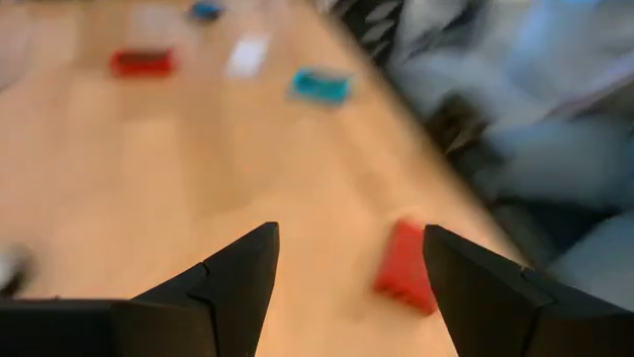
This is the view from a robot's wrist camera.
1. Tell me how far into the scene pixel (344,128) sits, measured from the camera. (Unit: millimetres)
344 millimetres
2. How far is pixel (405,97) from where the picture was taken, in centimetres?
38.6 centimetres
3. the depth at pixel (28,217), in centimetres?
24.8 centimetres
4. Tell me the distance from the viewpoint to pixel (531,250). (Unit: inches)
10.7 inches
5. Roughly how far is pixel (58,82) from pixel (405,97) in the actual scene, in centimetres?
38.3 centimetres
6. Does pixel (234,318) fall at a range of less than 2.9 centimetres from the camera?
No
